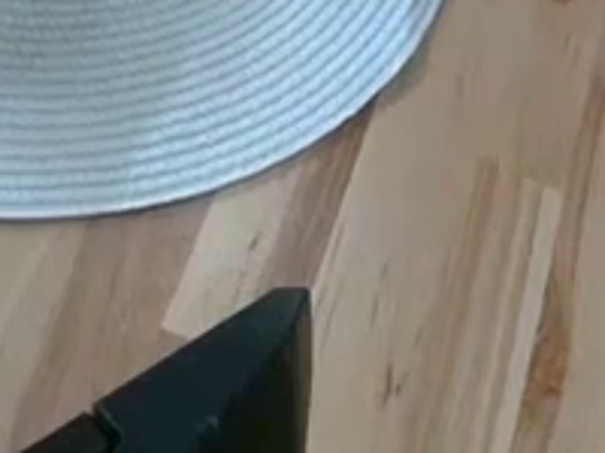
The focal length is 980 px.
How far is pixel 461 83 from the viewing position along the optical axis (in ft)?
1.335

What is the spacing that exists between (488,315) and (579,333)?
0.040 m

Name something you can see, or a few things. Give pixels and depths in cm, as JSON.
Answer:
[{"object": "round white woven mat", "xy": [228, 19], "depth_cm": 38.6}]

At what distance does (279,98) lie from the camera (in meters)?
0.379

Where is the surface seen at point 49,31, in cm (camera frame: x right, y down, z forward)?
(-8.9, -7.1, 36.5)

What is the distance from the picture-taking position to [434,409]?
1.164 feet

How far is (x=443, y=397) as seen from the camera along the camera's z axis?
1.172ft

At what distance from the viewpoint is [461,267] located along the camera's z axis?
37.7cm

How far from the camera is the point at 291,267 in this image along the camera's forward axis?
0.359 metres

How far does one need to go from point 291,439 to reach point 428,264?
280 millimetres

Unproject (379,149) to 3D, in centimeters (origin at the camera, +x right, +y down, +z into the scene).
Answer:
(3.1, -3.1, 38.6)

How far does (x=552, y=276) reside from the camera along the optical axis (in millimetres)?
387

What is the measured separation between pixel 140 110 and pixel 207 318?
0.263ft

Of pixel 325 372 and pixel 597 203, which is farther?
pixel 597 203

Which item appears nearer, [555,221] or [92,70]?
[92,70]

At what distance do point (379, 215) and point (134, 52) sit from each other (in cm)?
10.9

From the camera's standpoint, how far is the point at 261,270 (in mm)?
356

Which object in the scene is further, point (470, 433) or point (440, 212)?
point (440, 212)
